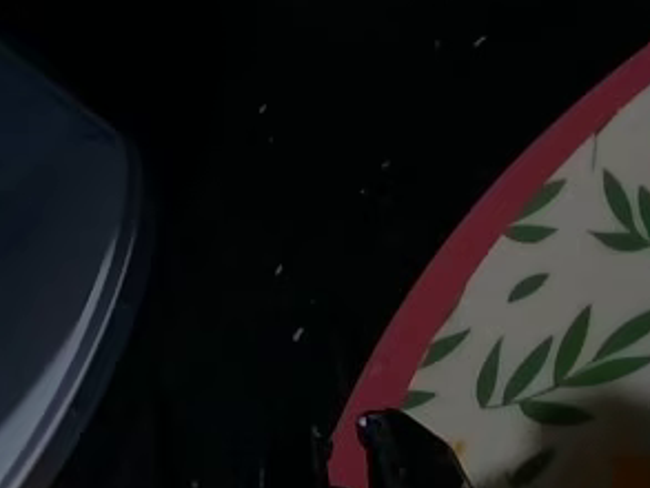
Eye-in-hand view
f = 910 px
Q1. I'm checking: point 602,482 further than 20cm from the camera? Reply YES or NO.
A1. NO

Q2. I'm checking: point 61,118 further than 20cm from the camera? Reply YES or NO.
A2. YES

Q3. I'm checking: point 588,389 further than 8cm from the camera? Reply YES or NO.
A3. YES

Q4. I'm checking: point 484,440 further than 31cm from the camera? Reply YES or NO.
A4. NO

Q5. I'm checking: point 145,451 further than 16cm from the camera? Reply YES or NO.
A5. YES

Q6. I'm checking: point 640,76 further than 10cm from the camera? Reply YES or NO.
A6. YES

